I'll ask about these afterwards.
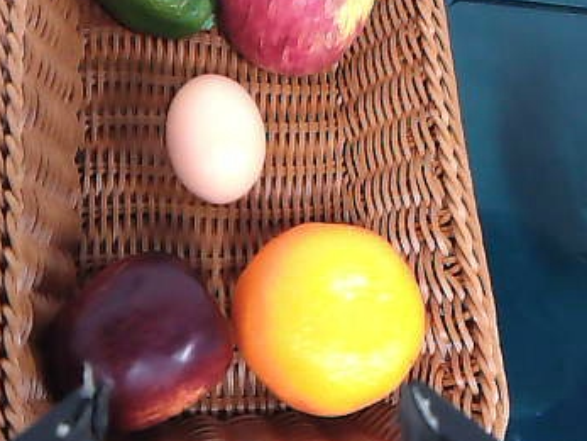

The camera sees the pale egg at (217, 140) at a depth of 32 cm.
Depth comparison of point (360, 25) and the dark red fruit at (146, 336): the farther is point (360, 25).
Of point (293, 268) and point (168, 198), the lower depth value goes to point (293, 268).
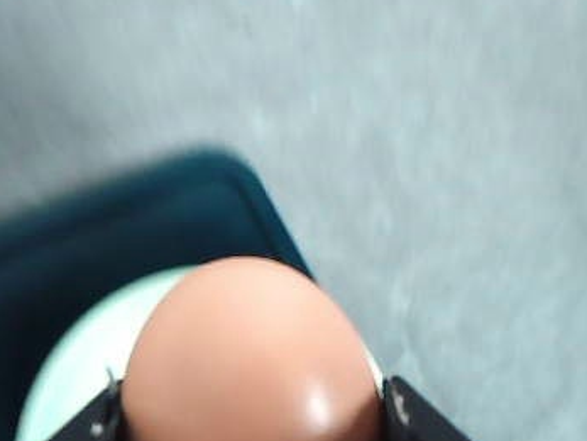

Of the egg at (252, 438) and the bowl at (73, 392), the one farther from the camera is the bowl.
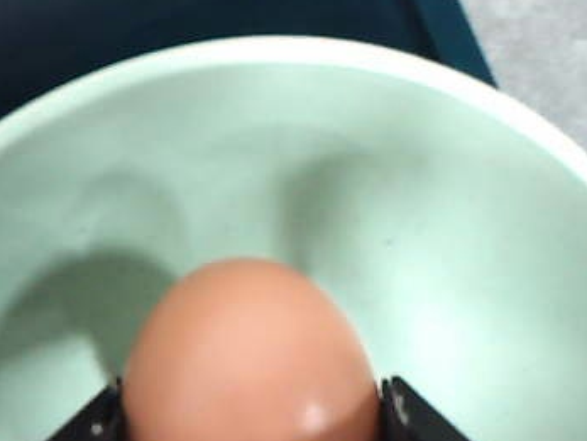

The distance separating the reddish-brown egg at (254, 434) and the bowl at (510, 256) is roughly 6 cm.
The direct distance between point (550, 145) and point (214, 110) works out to 5 cm.
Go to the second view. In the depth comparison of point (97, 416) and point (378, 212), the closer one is point (97, 416).
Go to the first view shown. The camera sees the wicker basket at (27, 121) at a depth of 29 cm.
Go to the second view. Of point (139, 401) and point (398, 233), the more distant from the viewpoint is point (398, 233).
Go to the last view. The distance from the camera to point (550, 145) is 11 cm.
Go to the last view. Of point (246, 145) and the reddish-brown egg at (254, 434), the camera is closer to the reddish-brown egg at (254, 434).
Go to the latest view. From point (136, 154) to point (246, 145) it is 2 cm.
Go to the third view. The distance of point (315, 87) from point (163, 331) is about 4 cm.
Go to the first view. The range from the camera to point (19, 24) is 30 cm.
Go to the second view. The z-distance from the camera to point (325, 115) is 40 cm.
